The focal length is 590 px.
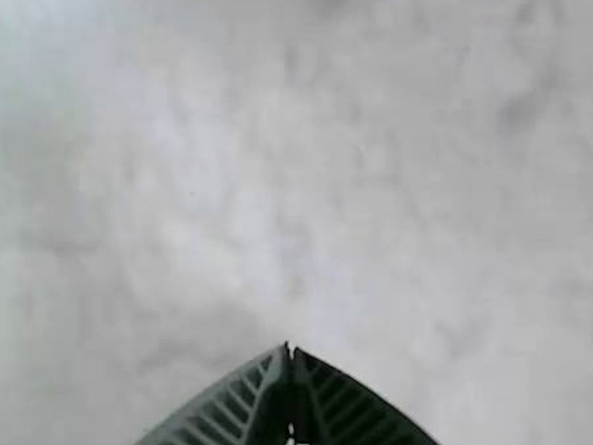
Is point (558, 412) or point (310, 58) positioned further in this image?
point (310, 58)

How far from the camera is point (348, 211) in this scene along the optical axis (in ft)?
0.49

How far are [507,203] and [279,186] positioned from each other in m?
0.06

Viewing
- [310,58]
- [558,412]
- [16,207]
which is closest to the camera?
[558,412]

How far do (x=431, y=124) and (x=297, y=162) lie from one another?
3.5cm

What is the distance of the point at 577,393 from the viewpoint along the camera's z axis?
0.433ft

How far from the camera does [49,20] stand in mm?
177

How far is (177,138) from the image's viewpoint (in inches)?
6.45

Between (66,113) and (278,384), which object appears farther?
(66,113)

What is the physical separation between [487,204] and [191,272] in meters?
0.08

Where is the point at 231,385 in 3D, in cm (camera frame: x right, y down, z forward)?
(-1.3, 3.2, 11.5)

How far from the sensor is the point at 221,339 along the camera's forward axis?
6.18 inches

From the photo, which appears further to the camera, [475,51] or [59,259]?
[59,259]

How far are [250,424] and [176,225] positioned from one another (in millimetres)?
74

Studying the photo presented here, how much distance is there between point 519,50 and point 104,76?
0.11 meters

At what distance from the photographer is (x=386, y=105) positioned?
0.15m

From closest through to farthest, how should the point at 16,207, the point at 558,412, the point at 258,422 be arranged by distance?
the point at 258,422 → the point at 558,412 → the point at 16,207

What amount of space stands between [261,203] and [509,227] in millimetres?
63

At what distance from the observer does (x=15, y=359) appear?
17.4 cm

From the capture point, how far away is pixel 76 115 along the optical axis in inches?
6.81

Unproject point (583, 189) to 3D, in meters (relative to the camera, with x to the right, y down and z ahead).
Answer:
(0.066, -0.008, 0.134)

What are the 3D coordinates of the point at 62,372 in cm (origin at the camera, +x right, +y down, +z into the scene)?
(-6.6, 4.3, 17.0)

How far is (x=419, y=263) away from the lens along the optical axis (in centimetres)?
14.4
